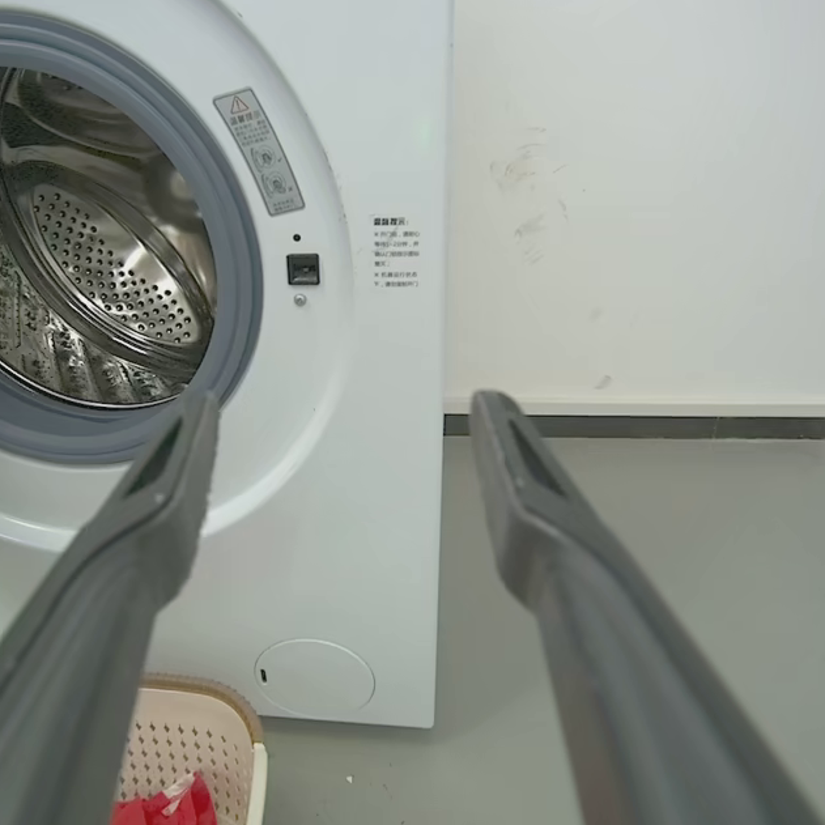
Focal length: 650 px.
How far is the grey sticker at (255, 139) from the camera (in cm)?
39.7
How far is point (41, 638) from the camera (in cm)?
7.0
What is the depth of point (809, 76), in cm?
84.6
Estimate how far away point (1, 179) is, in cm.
83.8
